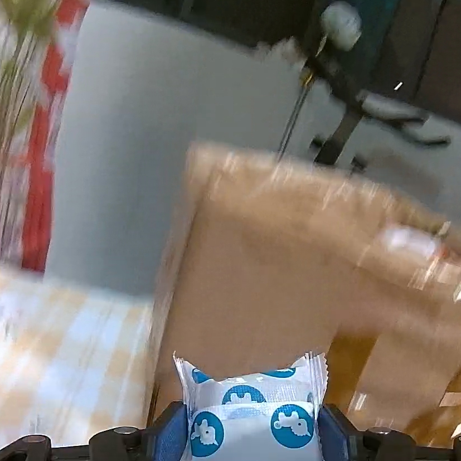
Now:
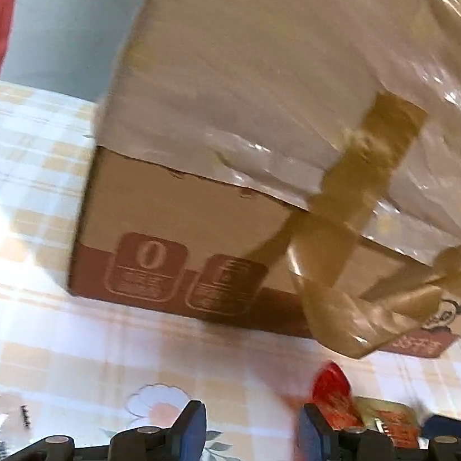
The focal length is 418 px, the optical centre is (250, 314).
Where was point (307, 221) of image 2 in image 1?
hidden
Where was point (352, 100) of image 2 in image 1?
[317, 341]
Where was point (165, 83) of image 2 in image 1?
[192, 351]
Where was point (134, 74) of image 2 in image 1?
[171, 347]
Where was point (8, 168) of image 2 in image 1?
[79, 375]
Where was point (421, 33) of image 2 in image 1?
[357, 284]
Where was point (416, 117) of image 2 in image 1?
[366, 339]
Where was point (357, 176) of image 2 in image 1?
[332, 387]
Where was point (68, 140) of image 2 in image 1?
[123, 346]
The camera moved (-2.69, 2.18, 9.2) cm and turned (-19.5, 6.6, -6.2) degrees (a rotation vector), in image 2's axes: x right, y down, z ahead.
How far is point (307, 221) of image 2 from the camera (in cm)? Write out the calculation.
Match in image 1: hidden, so can't triangulate
Estimated depth ≈ 19.2 cm
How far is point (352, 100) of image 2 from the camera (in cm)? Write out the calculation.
Match in image 1: (317, 341)
Lens distortion: too large to triangulate
Estimated depth ≈ 15.0 cm
